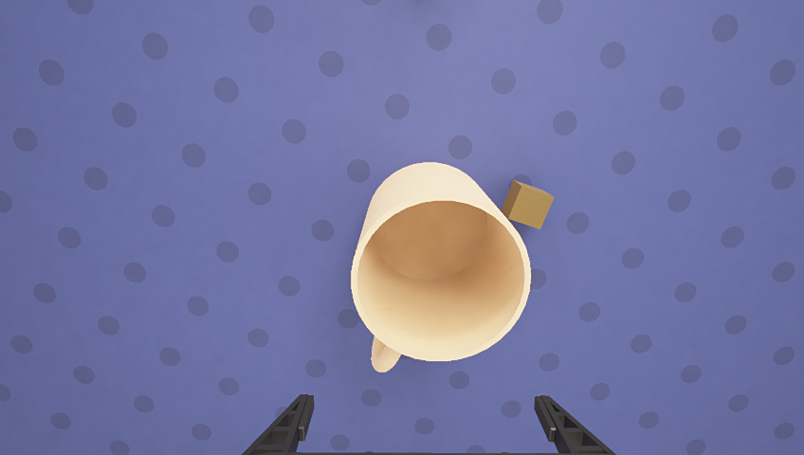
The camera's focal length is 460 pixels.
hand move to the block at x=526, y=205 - right 75 mm, then up 45 mm, then forward 148 mm
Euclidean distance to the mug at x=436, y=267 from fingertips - 170 mm
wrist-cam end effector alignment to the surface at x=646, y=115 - right 158 mm, then up 102 mm
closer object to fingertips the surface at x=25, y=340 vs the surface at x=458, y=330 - the surface at x=458, y=330
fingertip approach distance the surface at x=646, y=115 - 170 mm
